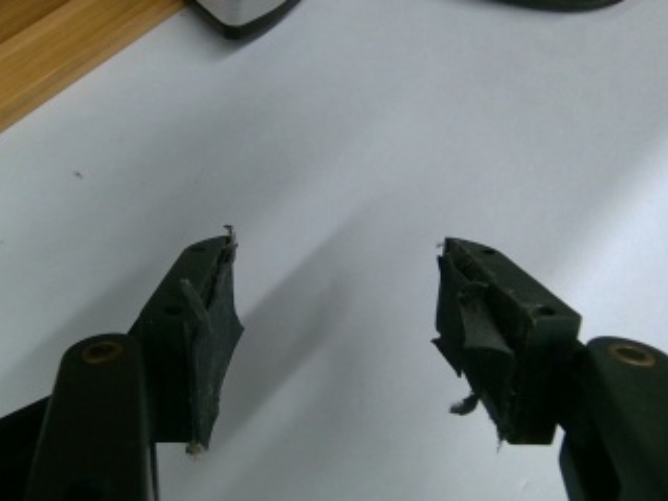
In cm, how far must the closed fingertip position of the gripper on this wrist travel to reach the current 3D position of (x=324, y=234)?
5.4

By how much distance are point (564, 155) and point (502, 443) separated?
4.65 inches

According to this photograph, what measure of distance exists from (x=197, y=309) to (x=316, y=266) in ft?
0.287

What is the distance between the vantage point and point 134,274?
149 mm

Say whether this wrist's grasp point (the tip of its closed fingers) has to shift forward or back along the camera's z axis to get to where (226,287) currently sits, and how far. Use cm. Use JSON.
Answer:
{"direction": "back", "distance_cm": 1.9}

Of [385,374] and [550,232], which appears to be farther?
[550,232]

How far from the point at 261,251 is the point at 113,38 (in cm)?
9.6

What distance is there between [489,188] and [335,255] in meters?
0.069

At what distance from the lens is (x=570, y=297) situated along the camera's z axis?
180mm

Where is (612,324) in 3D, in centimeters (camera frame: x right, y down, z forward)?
(10.7, 2.9, 18.1)

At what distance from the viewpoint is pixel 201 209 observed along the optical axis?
159mm

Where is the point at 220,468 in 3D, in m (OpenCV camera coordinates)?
(-0.036, 0.069, 0.141)

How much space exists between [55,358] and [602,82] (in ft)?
0.803

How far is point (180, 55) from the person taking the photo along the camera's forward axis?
17.1cm

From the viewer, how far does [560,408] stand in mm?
79

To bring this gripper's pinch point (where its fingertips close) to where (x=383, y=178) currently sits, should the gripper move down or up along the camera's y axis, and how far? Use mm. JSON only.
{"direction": "up", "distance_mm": 35}

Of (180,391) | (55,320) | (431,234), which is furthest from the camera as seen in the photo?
(431,234)

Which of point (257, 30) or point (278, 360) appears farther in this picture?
point (257, 30)

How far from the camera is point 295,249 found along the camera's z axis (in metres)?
0.162

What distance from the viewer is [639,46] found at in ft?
0.716

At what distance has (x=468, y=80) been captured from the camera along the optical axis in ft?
0.638

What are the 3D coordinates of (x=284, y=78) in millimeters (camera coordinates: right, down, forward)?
(-20, -68, 178)

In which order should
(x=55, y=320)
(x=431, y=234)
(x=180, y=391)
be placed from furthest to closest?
(x=431, y=234) → (x=55, y=320) → (x=180, y=391)

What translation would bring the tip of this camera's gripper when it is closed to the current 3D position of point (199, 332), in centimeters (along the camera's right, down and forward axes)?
(-2.4, 0.6, -3.8)

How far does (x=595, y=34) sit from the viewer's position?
215mm

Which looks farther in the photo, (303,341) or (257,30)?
(257,30)

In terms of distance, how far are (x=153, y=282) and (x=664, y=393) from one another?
13.6 cm
